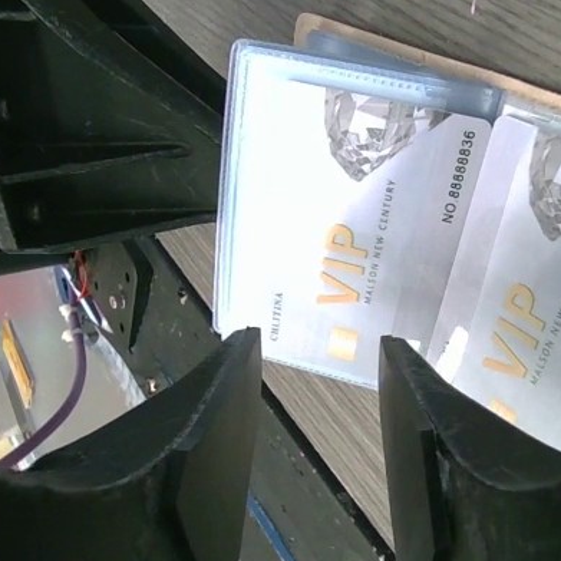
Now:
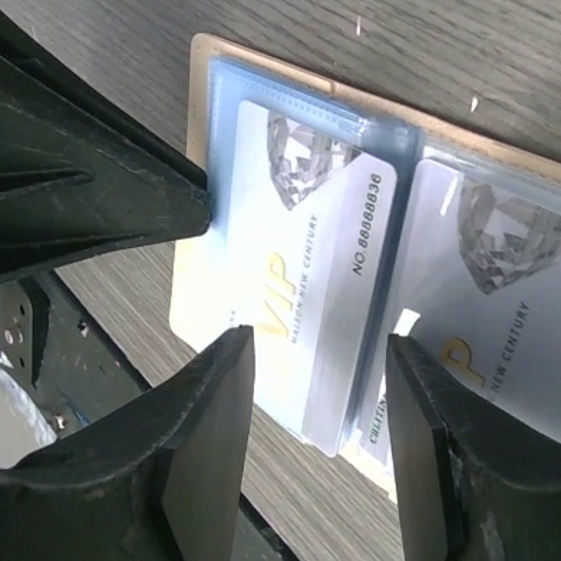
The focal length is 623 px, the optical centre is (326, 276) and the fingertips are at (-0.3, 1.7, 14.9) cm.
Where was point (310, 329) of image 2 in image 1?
[387, 286]
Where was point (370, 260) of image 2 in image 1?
[461, 209]
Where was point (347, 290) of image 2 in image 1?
[430, 243]
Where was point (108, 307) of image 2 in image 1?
[208, 276]
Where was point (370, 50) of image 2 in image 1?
[483, 28]
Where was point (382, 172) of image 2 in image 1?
[477, 128]
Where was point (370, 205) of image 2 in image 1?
[463, 159]
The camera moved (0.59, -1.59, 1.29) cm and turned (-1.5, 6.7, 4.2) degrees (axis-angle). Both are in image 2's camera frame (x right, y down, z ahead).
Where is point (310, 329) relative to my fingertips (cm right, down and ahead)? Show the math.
Match in image 1: (387, 286)
Lens distortion: small
With the camera's turn undone = (387, 286) rotated by (1.5, -6.7, -4.2) degrees = (314, 268)
Disparity in y = 268 − 329 = -61 px
Pixels from centre = 268 − 276 = -8 px
Depth = (focal length × move down − pixels from centre × move ahead) / disparity = (623 × (-1.59) − (-8) × 1.29) / (-61) = (-990.57 − (-10.32)) / (-61) = -980.25 / (-61) = 16.1 cm
Right of the camera = (x − centre x) × depth / focal length = (310 − 326) × 16.1 / 623 = -0.4 cm
Down from the camera = (y − centre y) × depth / focal length = (329 − 276) × 16.1 / 623 = 1.4 cm
From the fingertips = (right, down, depth) − fingertips = (-0.4, 1.4, 16.1) − (-0.3, 1.7, 14.9) = (-0.1, -0.3, 1.2) cm
Would closing now pinch that exact spot? maybe
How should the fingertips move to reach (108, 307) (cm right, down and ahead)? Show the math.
Match in image 1: (208, 276)
Lens distortion: small
With the camera's turn undone = (208, 276) rotated by (1.5, -6.7, -4.2) degrees = (130, 271)
Disparity in y = 271 − 307 = -36 px
Pixels from centre = 271 − 276 = -5 px
Depth = (focal length × move down − pixels from centre × move ahead) / disparity = (623 × (-1.59) − (-5) × 1.29) / (-36) = (-990.57 − (-6.45)) / (-36) = -984.12 / (-36) = 27.3 cm
Right of the camera = (x − centre x) × depth / focal length = (108 − 326) × 27.3 / 623 = -9.6 cm
Down from the camera = (y − centre y) × depth / focal length = (307 − 276) × 27.3 / 623 = 1.4 cm
From the fingertips = (right, down, depth) − fingertips = (-9.6, 1.4, 27.3) − (-0.3, 1.7, 14.9) = (-9.3, -0.3, 12.4) cm
Would closing now pinch that exact spot? no
